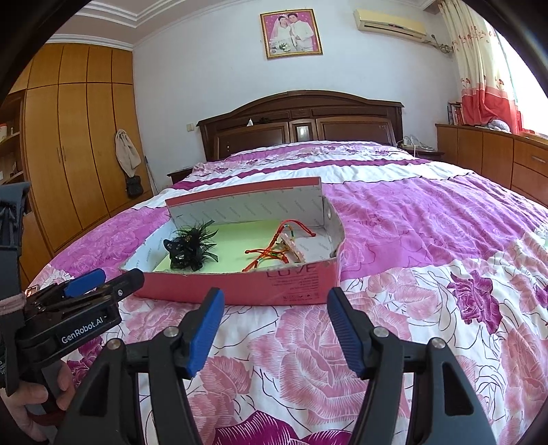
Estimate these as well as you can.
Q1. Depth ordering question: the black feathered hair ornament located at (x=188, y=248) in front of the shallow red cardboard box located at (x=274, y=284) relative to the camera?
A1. no

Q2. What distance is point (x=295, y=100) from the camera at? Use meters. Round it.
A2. Its depth is about 1.67 meters.

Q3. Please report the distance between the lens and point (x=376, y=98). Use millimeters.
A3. 1550 millimeters from the camera.

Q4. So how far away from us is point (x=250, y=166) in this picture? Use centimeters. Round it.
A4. It's about 124 centimeters away.

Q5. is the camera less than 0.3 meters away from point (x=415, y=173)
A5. no

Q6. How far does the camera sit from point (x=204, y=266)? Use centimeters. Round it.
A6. Approximately 29 centimeters.

